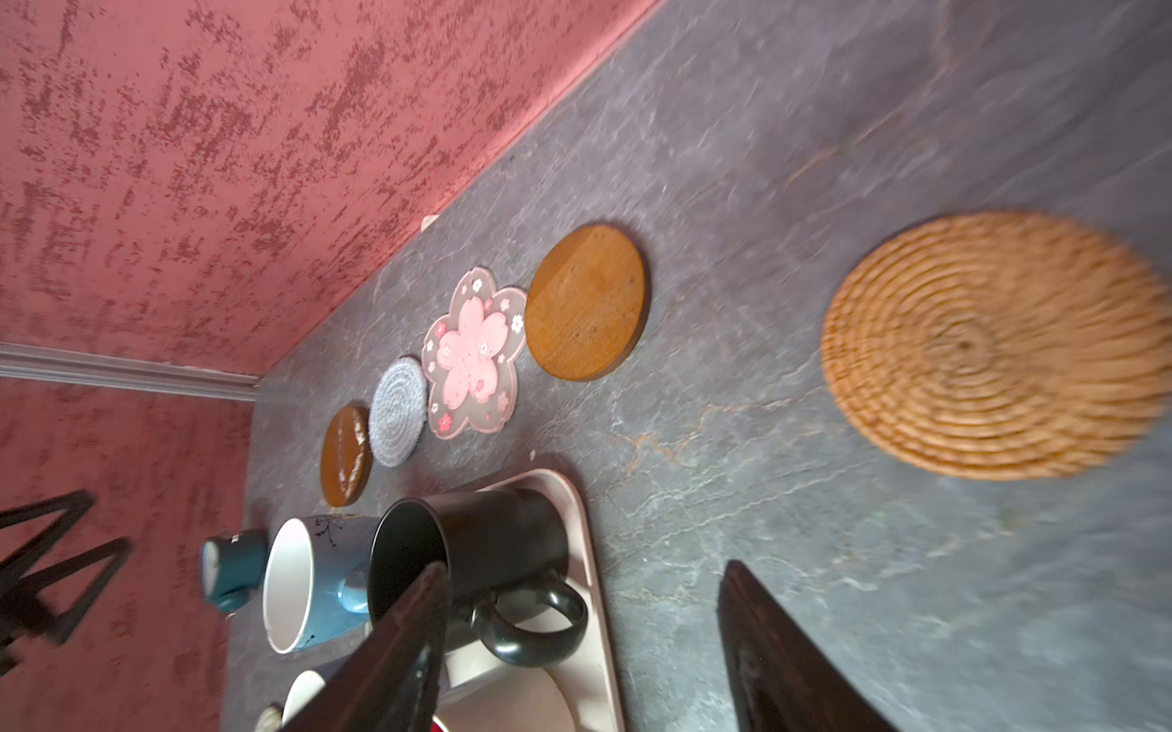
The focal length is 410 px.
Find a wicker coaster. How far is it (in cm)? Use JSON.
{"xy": [995, 347], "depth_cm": 16.9}
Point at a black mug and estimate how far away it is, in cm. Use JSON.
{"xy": [481, 544], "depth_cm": 22.6}
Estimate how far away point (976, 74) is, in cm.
19.2
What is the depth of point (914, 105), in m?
0.20
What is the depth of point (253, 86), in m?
0.34
